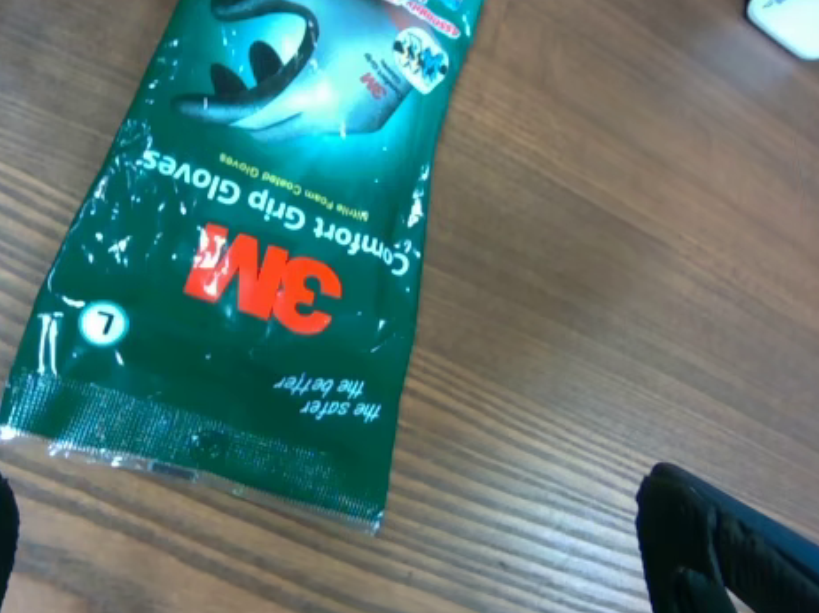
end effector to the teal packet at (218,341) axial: 4.3 in
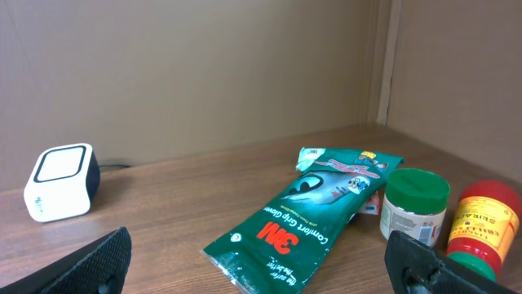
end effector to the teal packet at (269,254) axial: 6.5 in
